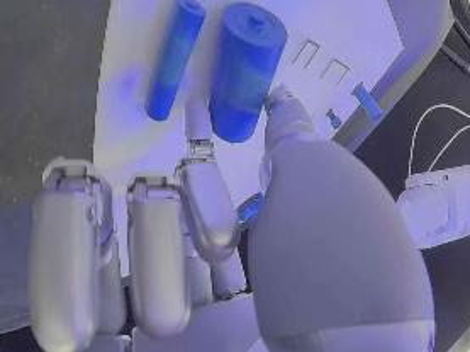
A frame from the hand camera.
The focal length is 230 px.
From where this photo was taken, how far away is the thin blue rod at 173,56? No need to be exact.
9 cm
